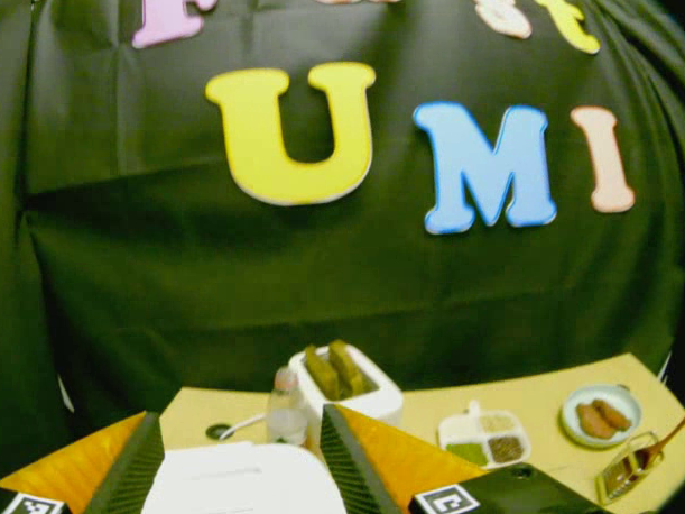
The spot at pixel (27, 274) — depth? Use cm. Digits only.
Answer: 48
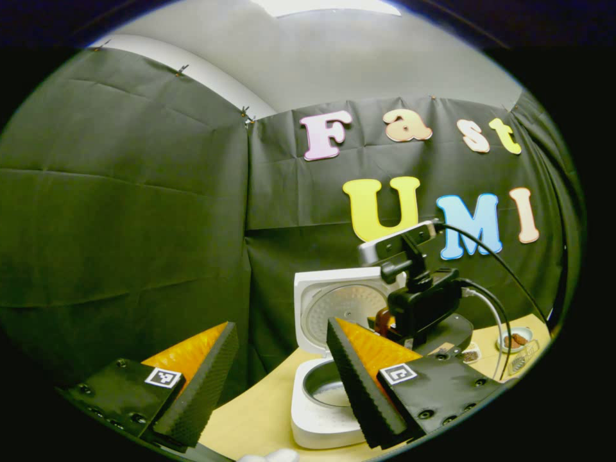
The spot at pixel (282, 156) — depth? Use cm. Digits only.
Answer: 108
